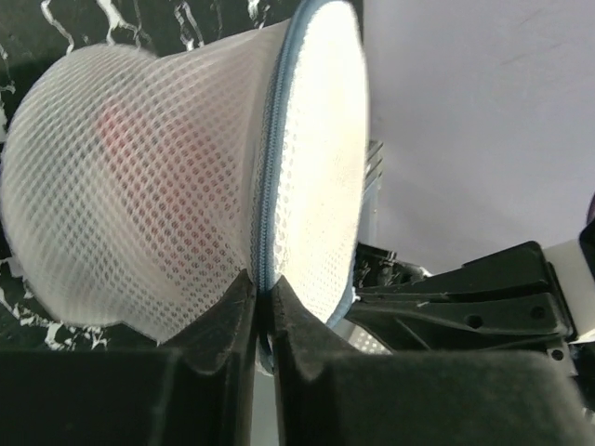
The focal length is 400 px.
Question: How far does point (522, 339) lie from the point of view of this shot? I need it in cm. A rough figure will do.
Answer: Roughly 24 centimetres from the viewpoint.

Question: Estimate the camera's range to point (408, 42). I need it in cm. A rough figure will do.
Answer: Depth: 60 centimetres.

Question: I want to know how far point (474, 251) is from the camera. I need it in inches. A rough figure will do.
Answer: 29 inches, roughly.

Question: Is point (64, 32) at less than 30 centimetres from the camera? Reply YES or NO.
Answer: YES

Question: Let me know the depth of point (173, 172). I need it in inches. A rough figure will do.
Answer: 6 inches.

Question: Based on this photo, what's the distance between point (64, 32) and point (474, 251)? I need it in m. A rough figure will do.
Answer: 0.70 metres or so.

